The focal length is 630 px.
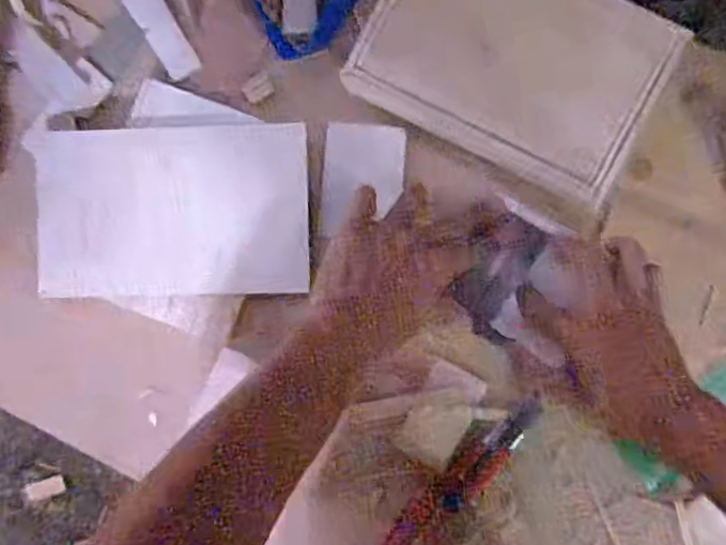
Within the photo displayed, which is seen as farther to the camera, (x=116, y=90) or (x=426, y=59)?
(x=116, y=90)

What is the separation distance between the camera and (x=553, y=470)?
1.673ft

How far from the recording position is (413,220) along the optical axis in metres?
0.508

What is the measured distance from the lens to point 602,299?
0.464 metres

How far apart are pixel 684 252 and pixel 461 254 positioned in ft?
0.579

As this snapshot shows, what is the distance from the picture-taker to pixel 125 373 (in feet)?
1.773

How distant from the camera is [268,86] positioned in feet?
1.688

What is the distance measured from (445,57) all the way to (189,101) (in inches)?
8.35

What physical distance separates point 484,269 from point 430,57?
0.555 ft

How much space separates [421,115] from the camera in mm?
482

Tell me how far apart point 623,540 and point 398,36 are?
434 mm

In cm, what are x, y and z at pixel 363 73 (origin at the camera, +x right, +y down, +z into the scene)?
(0.0, -15.2, 47.5)

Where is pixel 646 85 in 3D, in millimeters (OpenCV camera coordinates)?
(202, -134, 447)

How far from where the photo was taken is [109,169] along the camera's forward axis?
508 mm

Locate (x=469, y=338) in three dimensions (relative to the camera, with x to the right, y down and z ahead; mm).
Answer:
(86, 53, 510)

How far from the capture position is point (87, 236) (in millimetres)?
507

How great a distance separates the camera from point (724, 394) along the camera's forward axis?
1.620ft

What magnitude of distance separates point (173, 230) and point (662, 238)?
392 millimetres

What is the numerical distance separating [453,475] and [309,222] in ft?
0.785

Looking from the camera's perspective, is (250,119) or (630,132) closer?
(630,132)

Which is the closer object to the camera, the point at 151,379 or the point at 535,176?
the point at 535,176
